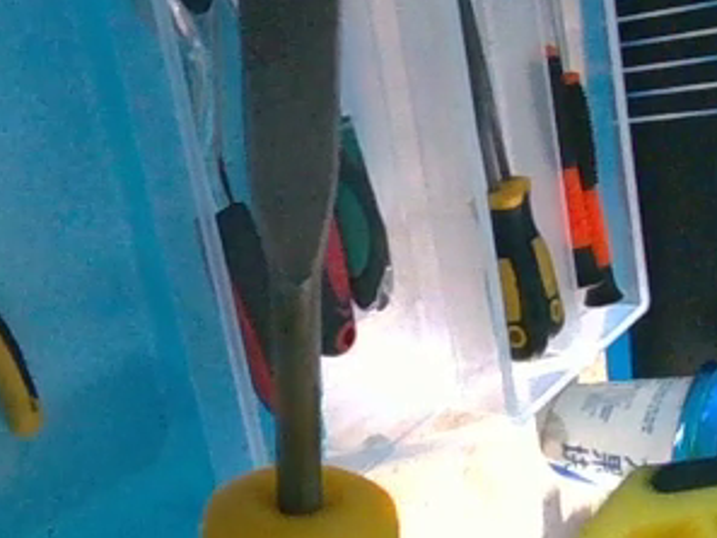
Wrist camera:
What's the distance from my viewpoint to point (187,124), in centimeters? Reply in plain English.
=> The distance between the lens and point (187,124) is 25.6cm.
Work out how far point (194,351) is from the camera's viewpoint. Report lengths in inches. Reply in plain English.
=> The depth of point (194,351) is 10.6in.
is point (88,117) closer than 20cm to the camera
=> Nope.
